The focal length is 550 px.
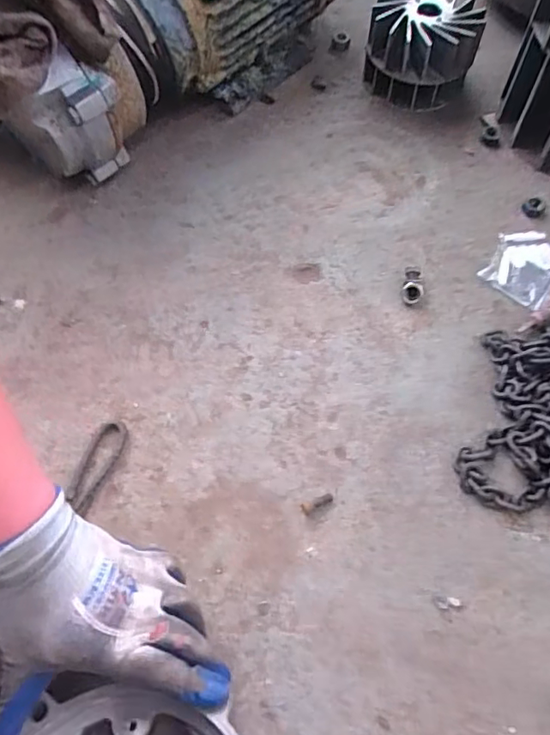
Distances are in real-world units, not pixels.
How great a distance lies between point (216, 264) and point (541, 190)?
41.6 centimetres

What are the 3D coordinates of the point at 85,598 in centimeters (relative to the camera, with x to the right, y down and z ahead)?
(-12.8, 15.6, 37.4)

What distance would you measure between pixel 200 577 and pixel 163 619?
0.283ft

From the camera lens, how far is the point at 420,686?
448mm

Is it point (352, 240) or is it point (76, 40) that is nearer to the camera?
point (76, 40)

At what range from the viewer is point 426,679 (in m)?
0.45

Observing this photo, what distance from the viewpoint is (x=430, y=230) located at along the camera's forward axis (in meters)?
0.65

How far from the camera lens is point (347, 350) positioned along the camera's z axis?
1.912 ft

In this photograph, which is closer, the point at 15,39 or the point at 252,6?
the point at 15,39

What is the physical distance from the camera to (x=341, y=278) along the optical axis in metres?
0.62

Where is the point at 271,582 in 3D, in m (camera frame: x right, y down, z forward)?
(-0.003, 0.187, 0.483)

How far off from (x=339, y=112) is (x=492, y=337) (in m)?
0.38

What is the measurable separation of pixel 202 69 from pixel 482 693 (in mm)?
705

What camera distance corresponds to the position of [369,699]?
0.45 meters

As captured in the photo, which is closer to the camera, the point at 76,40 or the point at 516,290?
the point at 76,40

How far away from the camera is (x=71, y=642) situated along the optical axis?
36.6cm

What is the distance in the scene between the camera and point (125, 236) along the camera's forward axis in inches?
25.67

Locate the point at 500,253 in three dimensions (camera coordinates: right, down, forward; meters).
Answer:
(0.263, -0.133, 0.630)

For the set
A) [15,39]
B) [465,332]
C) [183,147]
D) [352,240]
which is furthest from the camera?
[183,147]

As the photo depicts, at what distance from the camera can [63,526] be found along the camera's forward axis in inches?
15.27

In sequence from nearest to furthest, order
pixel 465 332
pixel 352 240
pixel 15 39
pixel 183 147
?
1. pixel 15 39
2. pixel 465 332
3. pixel 352 240
4. pixel 183 147

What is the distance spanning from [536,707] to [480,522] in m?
0.14

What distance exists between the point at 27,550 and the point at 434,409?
0.38 meters
